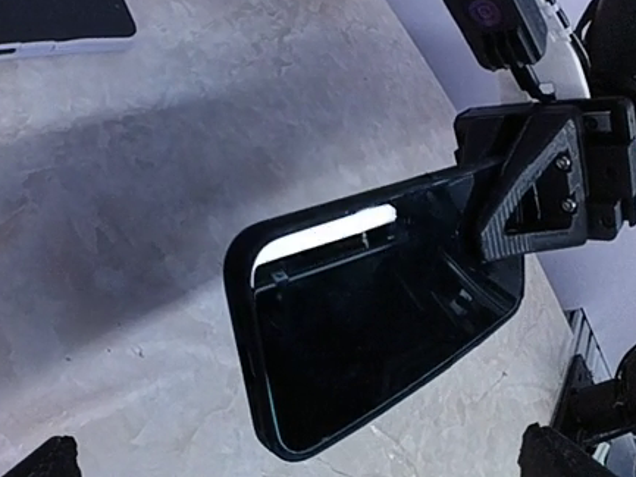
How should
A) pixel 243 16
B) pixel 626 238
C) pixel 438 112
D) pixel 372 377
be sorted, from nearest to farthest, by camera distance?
pixel 372 377, pixel 243 16, pixel 438 112, pixel 626 238

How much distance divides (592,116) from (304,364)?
179 mm

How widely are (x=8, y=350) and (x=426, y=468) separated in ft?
0.93

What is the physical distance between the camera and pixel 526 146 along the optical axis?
0.21m

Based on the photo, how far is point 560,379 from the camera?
572 millimetres

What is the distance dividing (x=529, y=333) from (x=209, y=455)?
0.43 m

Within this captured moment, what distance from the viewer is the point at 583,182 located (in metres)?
0.23

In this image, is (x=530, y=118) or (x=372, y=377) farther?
(x=530, y=118)

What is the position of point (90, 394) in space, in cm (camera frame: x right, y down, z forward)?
(-9.9, 7.0, 20.7)

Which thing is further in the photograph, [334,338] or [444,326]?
[444,326]

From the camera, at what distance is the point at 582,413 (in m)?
0.52

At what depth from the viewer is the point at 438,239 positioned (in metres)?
0.19

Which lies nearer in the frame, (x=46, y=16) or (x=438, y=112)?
(x=46, y=16)

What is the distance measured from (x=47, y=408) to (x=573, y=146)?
25.8 cm

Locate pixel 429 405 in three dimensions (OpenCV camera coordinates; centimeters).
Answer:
(8.4, 12.6, 37.2)

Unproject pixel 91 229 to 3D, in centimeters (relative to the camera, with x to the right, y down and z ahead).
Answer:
(-11.0, -0.3, 23.8)

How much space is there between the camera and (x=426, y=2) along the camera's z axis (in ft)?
2.30

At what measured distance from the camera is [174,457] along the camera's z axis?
222mm

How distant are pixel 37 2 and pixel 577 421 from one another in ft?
2.10

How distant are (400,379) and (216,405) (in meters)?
0.12

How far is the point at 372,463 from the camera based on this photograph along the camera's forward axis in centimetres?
30.8

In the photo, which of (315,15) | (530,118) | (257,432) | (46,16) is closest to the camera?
(257,432)

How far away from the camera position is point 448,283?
194 mm
